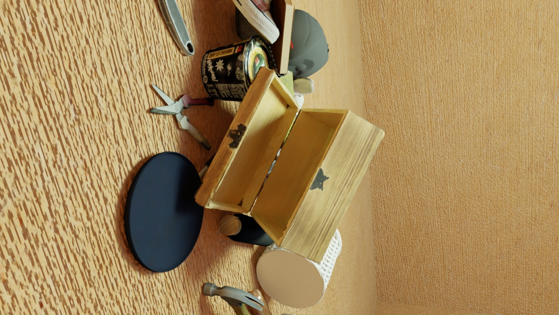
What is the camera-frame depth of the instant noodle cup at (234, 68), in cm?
81.8
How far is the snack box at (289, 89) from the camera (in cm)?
99.6
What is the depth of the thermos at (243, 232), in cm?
91.8
